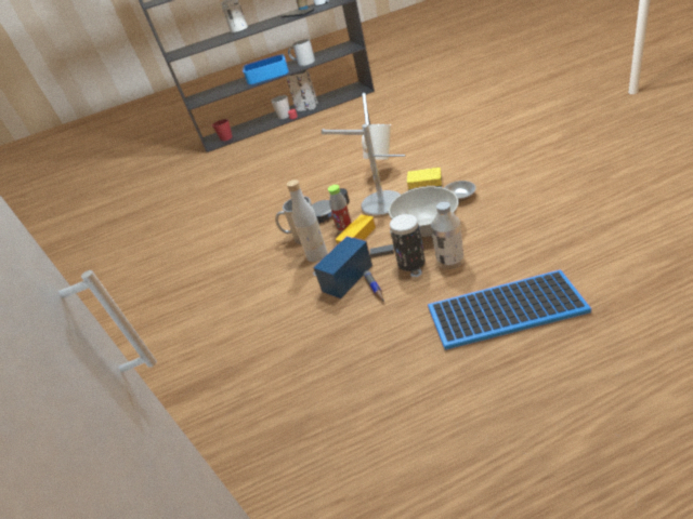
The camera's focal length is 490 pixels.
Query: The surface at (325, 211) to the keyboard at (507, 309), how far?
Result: About 0.64 m
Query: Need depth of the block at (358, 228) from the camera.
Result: About 1.33 m
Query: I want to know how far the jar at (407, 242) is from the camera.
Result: About 1.14 m
